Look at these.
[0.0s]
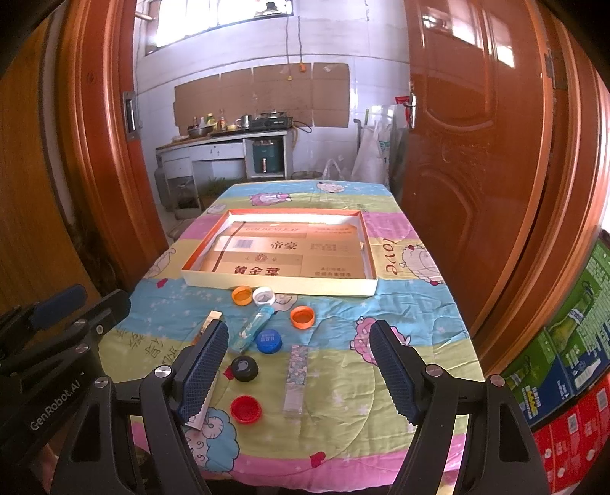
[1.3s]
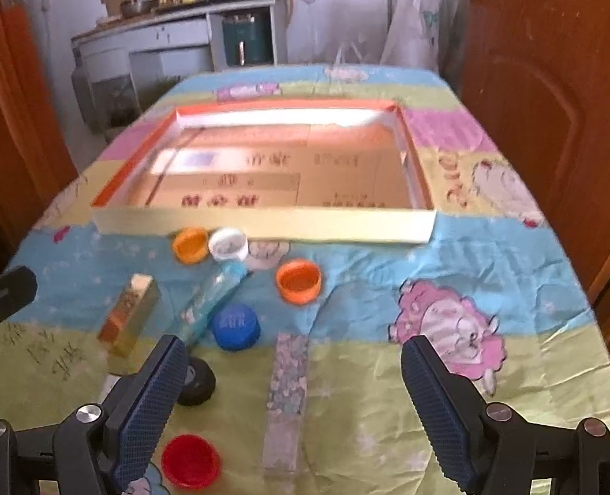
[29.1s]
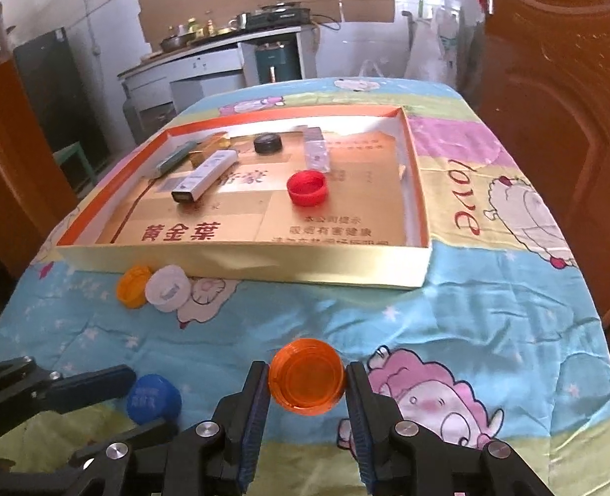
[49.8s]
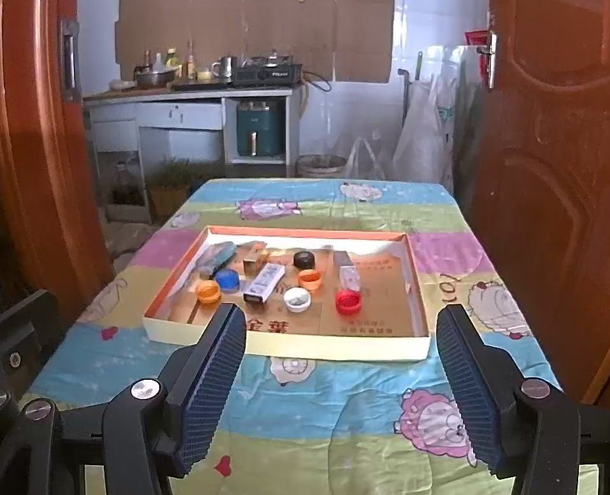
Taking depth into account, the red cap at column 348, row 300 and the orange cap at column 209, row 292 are seventeen centimetres apart.
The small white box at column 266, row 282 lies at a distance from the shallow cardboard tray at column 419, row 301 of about eighteen centimetres.
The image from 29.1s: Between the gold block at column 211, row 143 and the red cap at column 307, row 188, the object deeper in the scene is the gold block.
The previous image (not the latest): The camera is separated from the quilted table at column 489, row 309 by fifteen centimetres.
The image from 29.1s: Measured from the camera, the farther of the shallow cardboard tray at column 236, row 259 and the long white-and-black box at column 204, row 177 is the long white-and-black box.
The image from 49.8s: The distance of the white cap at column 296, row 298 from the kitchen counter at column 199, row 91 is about one hundred sixty centimetres.
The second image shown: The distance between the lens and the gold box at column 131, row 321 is twenty-two centimetres.
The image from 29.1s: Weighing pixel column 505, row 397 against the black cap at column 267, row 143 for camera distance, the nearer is pixel column 505, row 397.
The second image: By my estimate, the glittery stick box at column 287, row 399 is seventeen centimetres from the camera.
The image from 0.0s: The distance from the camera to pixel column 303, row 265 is thirty-nine centimetres.
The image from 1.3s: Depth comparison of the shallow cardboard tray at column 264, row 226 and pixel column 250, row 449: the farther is the shallow cardboard tray at column 264, row 226.
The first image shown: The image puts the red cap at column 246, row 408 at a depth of twenty centimetres.
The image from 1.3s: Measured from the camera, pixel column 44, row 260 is twenty-eight centimetres away.
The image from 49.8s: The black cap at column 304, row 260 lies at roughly fifty-four centimetres from the camera.
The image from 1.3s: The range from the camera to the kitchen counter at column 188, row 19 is one hundred forty-five centimetres.
